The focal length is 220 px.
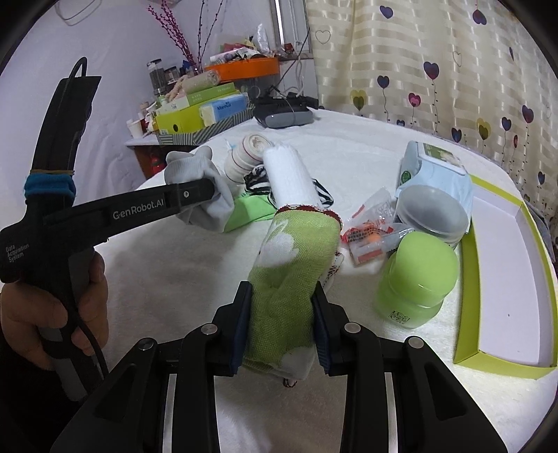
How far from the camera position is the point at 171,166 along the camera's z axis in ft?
0.566

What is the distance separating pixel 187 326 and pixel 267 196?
0.518 ft

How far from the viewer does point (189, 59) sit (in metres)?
0.715

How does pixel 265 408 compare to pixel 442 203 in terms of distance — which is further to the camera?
pixel 442 203

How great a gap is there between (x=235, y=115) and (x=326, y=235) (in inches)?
23.20

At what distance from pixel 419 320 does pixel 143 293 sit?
24.4 cm

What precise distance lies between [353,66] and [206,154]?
0.643 metres

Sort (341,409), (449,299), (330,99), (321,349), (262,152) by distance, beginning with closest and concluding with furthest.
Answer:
1. (321,349)
2. (341,409)
3. (449,299)
4. (262,152)
5. (330,99)

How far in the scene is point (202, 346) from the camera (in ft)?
0.216

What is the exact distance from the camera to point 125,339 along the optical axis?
0.146 meters

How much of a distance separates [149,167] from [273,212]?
105.8cm

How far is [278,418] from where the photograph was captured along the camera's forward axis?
10.2 cm

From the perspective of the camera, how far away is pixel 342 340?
2.84 inches

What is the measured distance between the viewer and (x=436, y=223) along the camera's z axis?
134 mm

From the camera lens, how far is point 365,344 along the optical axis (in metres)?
0.065

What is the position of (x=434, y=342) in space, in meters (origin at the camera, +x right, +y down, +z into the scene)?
(0.124, 0.086, 0.120)

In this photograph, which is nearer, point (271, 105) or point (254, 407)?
point (254, 407)

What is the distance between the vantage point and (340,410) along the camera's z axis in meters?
0.101

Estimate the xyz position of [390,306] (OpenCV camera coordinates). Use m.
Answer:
(0.077, 0.050, 0.126)

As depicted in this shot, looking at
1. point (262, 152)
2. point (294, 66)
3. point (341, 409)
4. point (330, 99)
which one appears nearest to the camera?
point (341, 409)

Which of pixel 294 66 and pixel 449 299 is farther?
pixel 294 66

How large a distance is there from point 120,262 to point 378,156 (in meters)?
0.429

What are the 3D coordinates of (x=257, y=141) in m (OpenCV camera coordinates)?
(-0.026, -0.117, 0.257)
